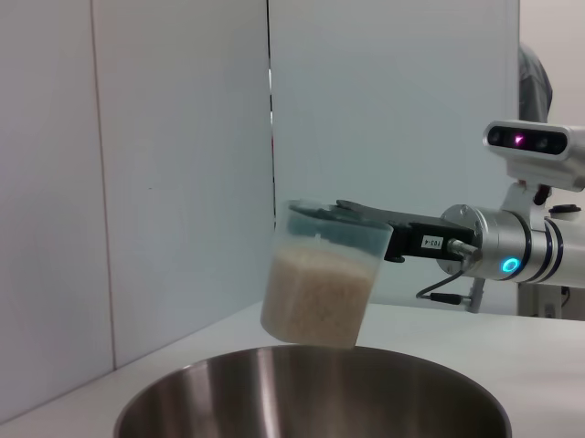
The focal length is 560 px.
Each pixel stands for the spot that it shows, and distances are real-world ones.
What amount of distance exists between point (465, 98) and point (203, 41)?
40.1cm

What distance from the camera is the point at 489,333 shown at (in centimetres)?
73.7

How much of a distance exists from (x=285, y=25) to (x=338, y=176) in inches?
11.13

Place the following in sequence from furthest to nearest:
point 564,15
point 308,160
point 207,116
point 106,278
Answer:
point 564,15
point 308,160
point 207,116
point 106,278

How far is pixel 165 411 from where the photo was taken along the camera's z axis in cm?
36.7

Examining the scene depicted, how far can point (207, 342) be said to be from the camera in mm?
740

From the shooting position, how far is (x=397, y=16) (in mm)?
885

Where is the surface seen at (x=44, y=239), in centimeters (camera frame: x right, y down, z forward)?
(-24.4, 1.8, 56.7)

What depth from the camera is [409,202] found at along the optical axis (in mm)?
907

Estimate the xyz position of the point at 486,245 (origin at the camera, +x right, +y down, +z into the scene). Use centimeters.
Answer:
(16.1, 2.0, 44.9)

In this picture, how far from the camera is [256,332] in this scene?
782mm

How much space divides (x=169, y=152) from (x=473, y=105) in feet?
1.500

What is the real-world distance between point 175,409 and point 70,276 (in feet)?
0.914

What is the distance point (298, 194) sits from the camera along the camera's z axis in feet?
3.289

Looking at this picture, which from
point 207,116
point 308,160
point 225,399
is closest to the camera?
point 225,399

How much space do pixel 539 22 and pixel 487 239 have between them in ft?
7.107

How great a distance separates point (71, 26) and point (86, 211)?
19.8cm

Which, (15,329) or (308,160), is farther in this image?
(308,160)

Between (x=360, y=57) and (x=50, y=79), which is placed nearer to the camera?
(x=50, y=79)

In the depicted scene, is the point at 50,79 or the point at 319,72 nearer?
the point at 50,79

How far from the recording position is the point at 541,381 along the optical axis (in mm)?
571

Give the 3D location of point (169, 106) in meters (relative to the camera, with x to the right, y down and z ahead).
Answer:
(-0.156, -0.154, 0.747)

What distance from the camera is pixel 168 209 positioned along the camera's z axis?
0.746 meters
